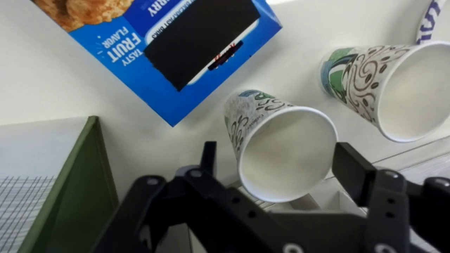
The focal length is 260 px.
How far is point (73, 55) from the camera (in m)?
0.24
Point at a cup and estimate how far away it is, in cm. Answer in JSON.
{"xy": [386, 80], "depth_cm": 20.3}
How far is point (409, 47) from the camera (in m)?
0.21
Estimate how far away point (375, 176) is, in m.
0.12
